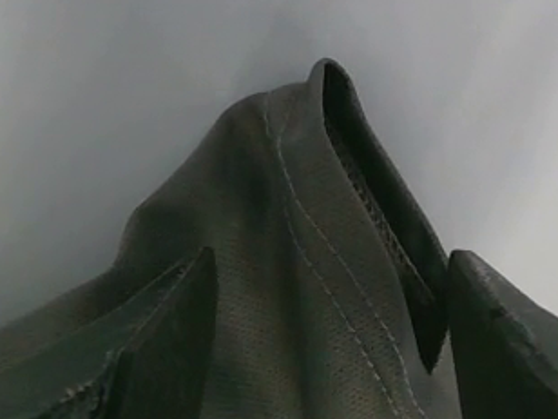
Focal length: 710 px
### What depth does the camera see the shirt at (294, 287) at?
approximately 6.3 in

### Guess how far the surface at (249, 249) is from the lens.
approximately 6.5 in

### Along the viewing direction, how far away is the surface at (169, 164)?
approximately 6.3 in

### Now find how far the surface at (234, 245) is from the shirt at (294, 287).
approximately 0.7 in

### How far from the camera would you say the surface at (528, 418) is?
approximately 3.4 in

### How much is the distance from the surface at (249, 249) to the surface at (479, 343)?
approximately 2.5 in

